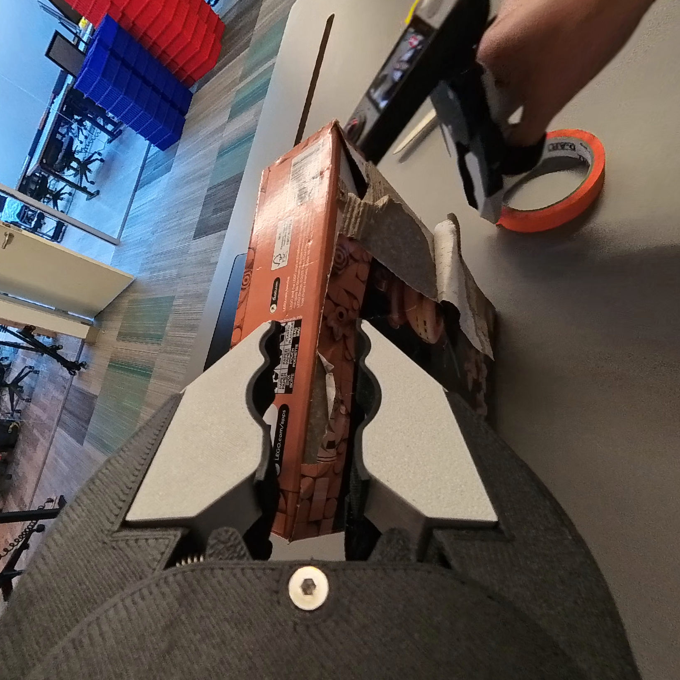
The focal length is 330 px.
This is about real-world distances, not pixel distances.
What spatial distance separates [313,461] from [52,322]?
3902mm

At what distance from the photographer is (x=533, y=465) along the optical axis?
0.302m

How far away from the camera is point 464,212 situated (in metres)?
0.418

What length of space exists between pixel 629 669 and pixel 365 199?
0.183 metres

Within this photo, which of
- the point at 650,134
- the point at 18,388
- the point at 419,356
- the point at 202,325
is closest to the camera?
the point at 419,356

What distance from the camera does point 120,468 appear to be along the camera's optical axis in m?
0.069

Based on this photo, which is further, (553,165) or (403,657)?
(553,165)

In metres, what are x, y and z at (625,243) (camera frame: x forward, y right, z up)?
(0.315, 0.249, 0.084)

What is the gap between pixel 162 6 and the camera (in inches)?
116.12

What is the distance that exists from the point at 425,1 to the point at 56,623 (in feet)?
1.084

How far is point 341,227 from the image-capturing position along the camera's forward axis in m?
0.167

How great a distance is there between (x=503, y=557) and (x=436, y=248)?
21.0 cm

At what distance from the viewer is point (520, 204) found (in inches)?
14.99

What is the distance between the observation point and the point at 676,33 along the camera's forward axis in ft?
1.131

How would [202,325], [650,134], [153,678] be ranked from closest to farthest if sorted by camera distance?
[153,678] → [650,134] → [202,325]

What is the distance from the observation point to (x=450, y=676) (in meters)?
0.041

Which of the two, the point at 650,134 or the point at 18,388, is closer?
the point at 650,134

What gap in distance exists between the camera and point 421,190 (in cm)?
46.6

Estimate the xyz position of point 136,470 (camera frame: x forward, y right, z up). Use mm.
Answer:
(69, -45, -28)

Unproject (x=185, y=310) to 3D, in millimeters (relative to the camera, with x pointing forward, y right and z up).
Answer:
(2340, -1123, 213)

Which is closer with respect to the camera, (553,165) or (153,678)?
(153,678)

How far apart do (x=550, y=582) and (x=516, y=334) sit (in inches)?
12.70

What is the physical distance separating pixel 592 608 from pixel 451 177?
18.65 inches
